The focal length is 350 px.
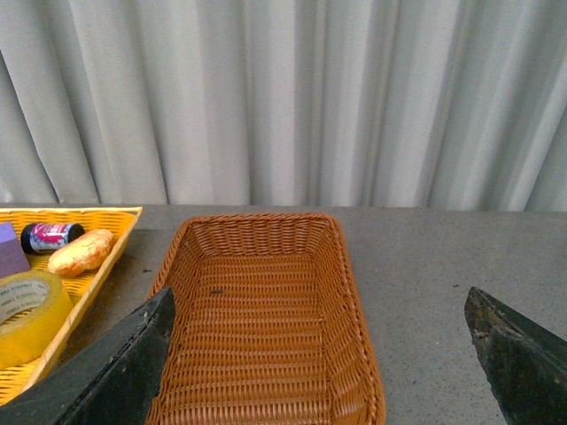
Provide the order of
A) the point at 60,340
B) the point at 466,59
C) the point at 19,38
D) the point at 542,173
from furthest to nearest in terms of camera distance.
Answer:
the point at 542,173
the point at 466,59
the point at 19,38
the point at 60,340

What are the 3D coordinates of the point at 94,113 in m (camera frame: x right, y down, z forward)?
(-0.341, -0.185, 0.629)

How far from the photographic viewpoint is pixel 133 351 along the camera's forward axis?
7.8cm

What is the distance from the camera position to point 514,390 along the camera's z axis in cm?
8.0

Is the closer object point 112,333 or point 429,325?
point 112,333

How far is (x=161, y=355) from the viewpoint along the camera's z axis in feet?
0.307

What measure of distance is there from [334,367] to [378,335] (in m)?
0.090

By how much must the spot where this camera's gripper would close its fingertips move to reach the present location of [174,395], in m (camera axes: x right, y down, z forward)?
(-0.117, 0.154, 0.246)

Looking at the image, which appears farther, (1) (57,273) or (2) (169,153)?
(2) (169,153)

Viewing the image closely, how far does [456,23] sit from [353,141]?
0.239 m

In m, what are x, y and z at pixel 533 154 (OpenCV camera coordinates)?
(0.459, -0.115, 0.643)

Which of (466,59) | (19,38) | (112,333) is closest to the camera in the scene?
(112,333)

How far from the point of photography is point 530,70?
59.3cm

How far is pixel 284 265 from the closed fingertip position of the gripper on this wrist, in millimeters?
431

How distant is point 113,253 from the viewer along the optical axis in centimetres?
48.9

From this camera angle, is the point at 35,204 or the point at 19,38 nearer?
the point at 19,38

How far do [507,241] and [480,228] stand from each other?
0.050 metres

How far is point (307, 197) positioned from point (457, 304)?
36.2 cm

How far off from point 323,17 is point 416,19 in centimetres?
14.9

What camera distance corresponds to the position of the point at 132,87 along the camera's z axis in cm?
59.4

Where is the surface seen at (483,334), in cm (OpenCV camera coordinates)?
(5.1, 3.0, 9.0)

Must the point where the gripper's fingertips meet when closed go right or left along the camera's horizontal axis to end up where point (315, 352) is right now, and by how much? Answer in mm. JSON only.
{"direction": "right", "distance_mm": 28}

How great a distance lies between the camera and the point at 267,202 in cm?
74.3

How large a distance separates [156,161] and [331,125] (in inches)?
13.51

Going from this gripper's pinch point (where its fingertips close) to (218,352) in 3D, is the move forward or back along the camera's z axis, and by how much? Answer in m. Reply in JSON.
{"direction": "forward", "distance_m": 0.292}

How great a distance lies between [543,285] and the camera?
51.3 cm

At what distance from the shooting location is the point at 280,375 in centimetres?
36.8
